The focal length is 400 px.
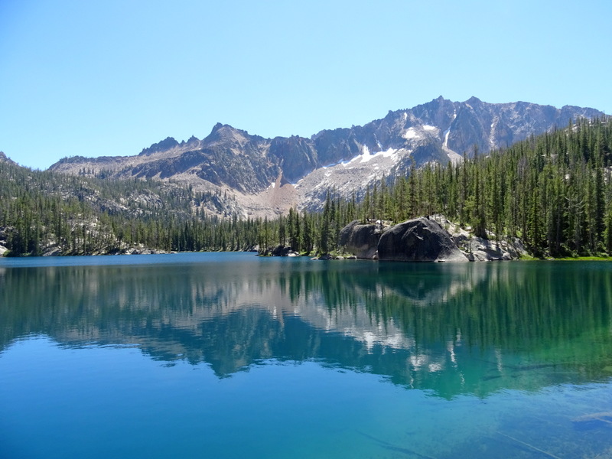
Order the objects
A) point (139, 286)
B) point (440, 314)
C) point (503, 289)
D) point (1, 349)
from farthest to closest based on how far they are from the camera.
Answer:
point (139, 286) → point (503, 289) → point (440, 314) → point (1, 349)

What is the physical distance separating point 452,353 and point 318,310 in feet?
61.4

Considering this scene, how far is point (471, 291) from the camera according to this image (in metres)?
50.6

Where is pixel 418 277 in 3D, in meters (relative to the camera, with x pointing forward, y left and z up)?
(69.06, -19.52, -8.33)

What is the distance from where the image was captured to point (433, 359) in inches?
956

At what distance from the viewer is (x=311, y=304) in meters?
46.2

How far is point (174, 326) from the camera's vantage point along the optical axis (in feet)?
119

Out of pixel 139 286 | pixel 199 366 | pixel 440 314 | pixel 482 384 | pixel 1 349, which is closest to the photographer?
pixel 482 384

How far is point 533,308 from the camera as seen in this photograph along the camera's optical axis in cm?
3875

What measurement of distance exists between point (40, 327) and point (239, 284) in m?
32.9

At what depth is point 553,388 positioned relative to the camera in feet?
62.0

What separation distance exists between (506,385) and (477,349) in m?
6.72

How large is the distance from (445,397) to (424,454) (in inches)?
220

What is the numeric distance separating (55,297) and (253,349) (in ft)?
132

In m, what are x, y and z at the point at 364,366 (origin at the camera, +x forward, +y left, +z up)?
(23.66, -3.49, -8.15)

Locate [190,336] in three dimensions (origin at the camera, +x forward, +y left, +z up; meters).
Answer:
(32.09, 9.38, -8.70)

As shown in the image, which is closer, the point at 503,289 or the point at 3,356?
the point at 3,356

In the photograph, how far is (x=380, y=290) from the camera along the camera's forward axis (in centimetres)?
5491

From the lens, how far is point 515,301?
42781mm

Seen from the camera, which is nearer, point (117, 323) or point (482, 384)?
point (482, 384)

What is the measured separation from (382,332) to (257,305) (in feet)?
62.1

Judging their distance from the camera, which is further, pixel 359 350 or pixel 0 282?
pixel 0 282

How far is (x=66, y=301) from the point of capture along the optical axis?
51562mm
